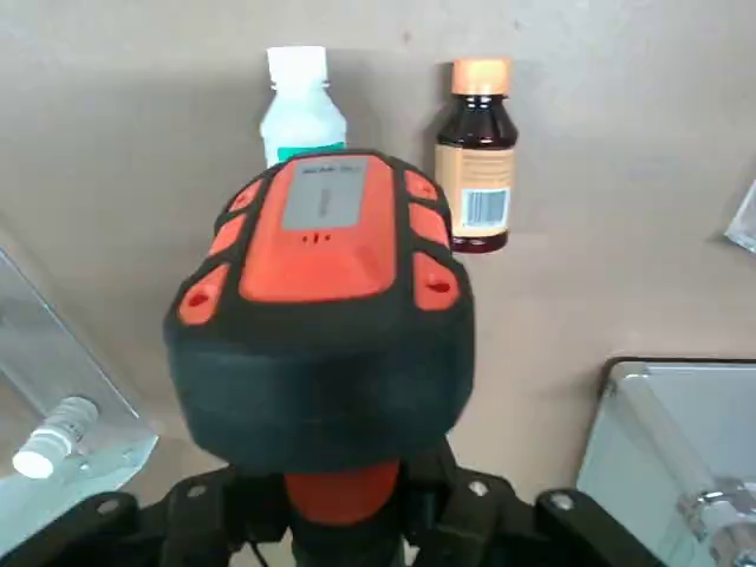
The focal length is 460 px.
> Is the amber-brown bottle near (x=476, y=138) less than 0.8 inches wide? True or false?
false
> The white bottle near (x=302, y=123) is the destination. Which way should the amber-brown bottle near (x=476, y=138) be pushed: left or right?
left
